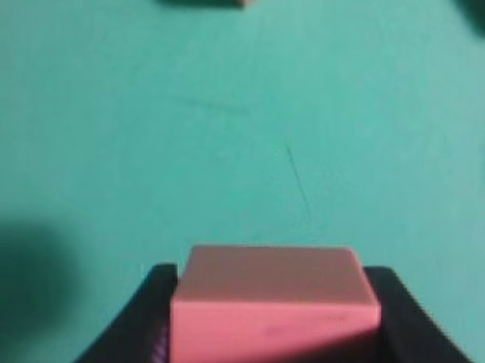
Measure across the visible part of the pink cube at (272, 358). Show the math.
True size: about 2.9 cm
Edges: (171, 358), (373, 358)
Apparent size = 373 - 171 = 202 px
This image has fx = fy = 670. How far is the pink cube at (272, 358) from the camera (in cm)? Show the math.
Depth = focal length * true size / apparent size = 670 * 2.9 / 202 = 9.6 cm
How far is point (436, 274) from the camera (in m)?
0.206
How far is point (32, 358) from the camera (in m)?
0.199
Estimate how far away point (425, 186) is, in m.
0.207
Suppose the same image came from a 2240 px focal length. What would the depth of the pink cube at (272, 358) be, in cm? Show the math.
Depth = focal length * true size / apparent size = 2240 * 2.9 / 202 = 32.2 cm
